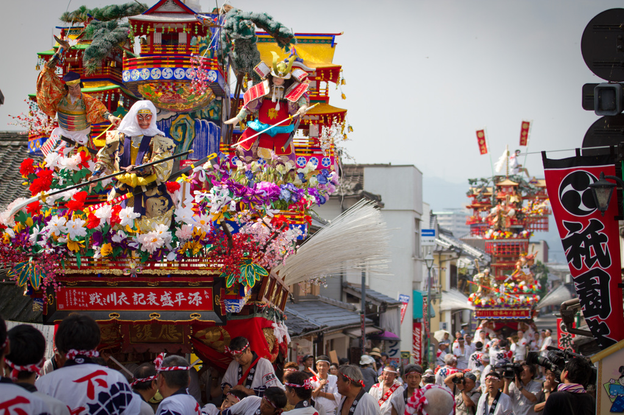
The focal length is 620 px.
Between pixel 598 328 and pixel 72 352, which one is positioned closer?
pixel 72 352

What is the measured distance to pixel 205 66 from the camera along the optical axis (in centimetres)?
942

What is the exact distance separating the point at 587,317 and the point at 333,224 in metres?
3.70

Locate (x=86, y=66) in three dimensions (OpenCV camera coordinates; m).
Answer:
(-3.74, -2.34, 10.29)

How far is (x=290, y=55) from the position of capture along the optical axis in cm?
1050

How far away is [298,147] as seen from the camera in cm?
1346

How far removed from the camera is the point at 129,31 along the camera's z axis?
10.0 metres

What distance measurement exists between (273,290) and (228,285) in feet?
5.23

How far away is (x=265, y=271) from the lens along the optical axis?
784 centimetres

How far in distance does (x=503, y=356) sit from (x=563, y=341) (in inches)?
123

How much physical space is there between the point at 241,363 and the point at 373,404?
1900 mm

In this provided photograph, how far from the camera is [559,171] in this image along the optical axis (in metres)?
8.20

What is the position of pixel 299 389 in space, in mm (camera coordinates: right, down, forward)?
(-120, 1758, 5969)

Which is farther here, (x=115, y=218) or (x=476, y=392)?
(x=476, y=392)

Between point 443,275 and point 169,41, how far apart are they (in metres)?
35.3

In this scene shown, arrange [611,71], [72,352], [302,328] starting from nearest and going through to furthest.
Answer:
1. [72,352]
2. [611,71]
3. [302,328]

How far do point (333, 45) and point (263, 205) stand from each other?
7.45 m

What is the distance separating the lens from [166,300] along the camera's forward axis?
26.3 ft

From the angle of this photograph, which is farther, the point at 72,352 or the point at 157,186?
the point at 157,186

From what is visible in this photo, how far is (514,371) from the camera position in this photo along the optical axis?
9023 millimetres

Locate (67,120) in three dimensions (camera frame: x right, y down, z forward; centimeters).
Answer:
(-359, -128, 912)

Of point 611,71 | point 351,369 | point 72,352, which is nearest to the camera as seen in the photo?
point 72,352

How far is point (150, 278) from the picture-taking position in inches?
313
